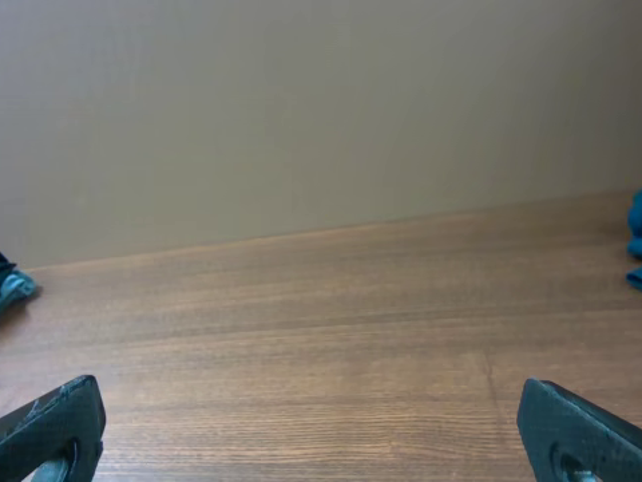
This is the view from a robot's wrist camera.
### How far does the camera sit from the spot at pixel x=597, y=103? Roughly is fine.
52 centimetres

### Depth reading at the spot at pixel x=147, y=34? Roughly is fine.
53 centimetres

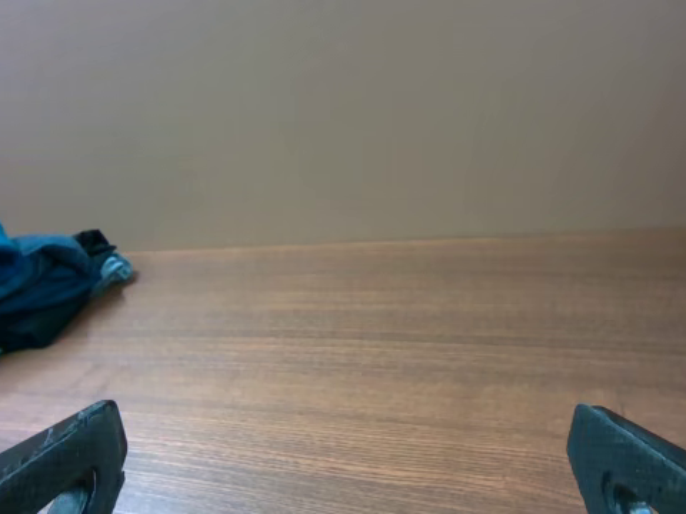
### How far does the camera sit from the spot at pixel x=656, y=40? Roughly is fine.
44 centimetres

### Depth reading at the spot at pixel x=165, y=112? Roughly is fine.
64 centimetres

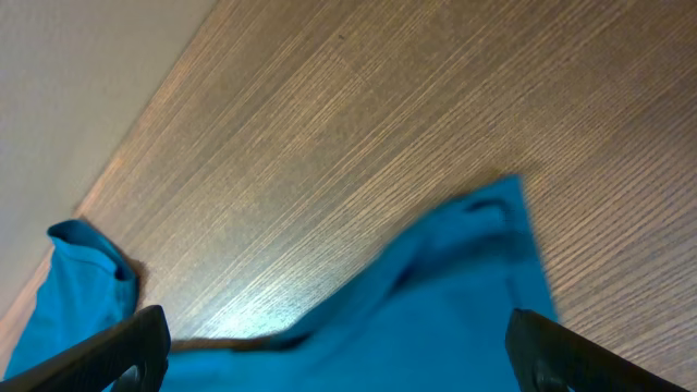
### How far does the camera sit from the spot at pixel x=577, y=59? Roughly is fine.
21 centimetres

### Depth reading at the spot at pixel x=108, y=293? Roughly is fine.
40 centimetres

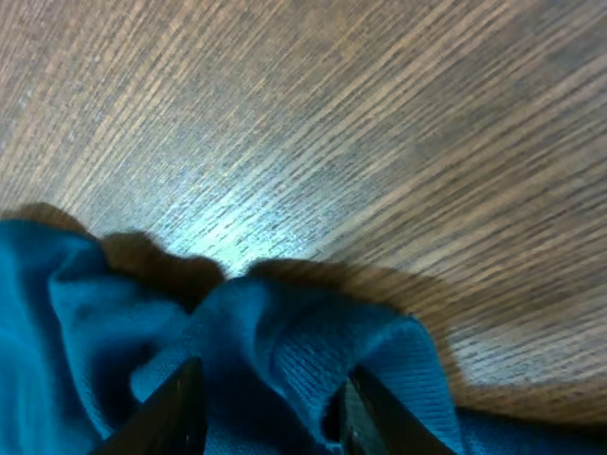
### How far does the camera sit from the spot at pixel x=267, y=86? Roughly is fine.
10 centimetres

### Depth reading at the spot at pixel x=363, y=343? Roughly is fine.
9 centimetres

